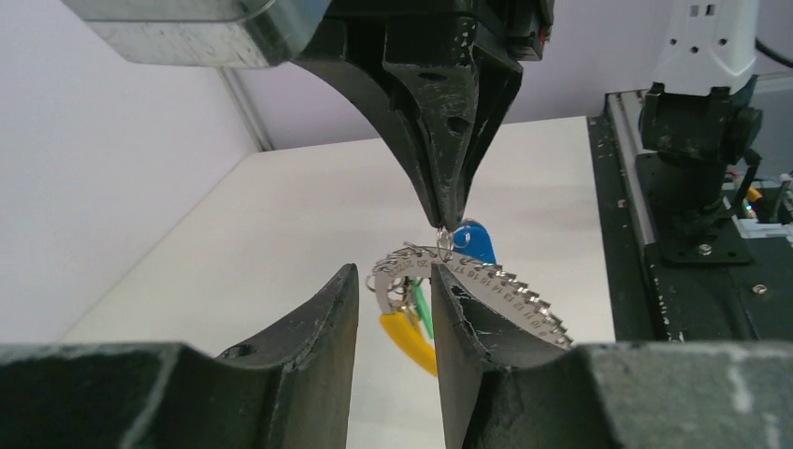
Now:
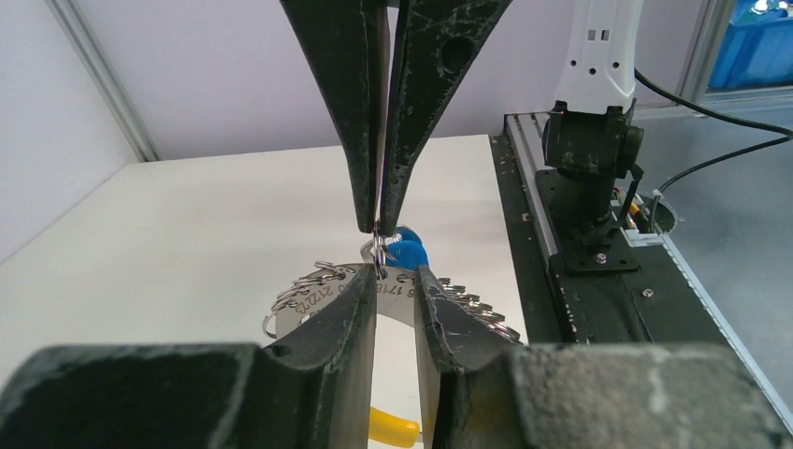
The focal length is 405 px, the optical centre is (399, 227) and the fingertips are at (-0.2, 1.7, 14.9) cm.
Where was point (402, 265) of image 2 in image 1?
[468, 252]
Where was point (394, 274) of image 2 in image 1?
[457, 259]
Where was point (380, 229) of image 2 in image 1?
[445, 225]
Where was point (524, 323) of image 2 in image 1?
[611, 312]
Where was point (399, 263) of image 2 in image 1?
[466, 250]
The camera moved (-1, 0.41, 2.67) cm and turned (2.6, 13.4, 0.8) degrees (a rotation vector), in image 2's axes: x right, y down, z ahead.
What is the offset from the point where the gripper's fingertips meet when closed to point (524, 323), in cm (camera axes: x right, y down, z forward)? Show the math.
Same point in image 1: (611, 312)
Lens distortion: small, but the parallax is too slight for a reliable depth
Depth ~ 37.5 cm
Right of the camera = (x - centre x) * depth / focal length = (524 - 399) * 37.5 / 405 = 11.6 cm
Down from the camera = (y - centre y) * depth / focal length = (323 - 227) * 37.5 / 405 = 8.9 cm
From the fingertips = (right, down, depth) - fingertips = (11.6, 8.9, 37.5) - (-0.2, 1.7, 14.9) = (11.8, 7.2, 22.6) cm
Between the fingers? no
